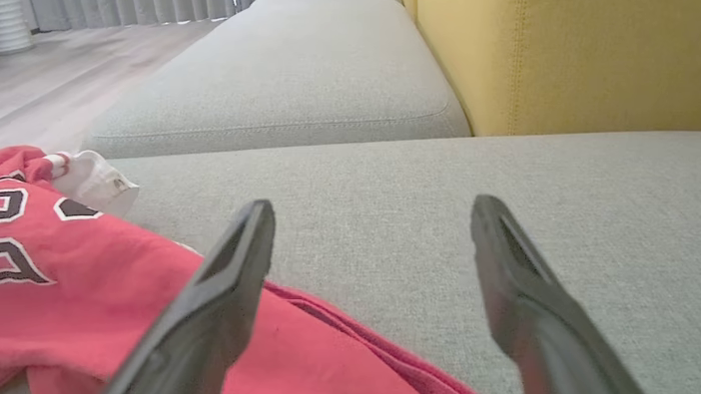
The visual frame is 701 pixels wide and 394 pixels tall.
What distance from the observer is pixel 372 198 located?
0.360m

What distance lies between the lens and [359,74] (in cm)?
75.2

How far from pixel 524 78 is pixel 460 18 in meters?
0.241

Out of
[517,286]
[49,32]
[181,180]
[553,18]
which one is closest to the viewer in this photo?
[517,286]

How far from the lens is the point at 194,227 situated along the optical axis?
0.344m

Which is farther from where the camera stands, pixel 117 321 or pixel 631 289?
pixel 631 289

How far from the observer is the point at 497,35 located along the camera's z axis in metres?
0.586

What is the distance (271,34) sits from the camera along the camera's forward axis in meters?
1.037

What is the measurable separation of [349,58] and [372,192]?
1.671ft

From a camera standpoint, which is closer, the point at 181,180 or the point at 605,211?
the point at 605,211

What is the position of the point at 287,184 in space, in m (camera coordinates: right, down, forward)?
(-0.051, -0.011, 0.395)

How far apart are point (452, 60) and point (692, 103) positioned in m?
0.381

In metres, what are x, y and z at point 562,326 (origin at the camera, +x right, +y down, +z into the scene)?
(0.032, 0.020, 0.074)

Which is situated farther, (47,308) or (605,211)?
(605,211)

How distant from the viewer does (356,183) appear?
0.388 meters

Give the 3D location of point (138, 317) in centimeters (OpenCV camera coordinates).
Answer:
(-9.4, 5.4, 22.4)

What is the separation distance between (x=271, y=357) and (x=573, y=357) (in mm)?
154

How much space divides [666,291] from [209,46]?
3.208 feet

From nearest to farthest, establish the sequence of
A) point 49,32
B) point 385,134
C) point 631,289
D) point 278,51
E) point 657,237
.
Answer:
point 631,289 → point 657,237 → point 385,134 → point 278,51 → point 49,32

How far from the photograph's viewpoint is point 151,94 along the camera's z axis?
29.57 inches

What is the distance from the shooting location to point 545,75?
566 mm

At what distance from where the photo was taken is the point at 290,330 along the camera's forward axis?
206 mm

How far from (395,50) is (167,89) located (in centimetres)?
40.3
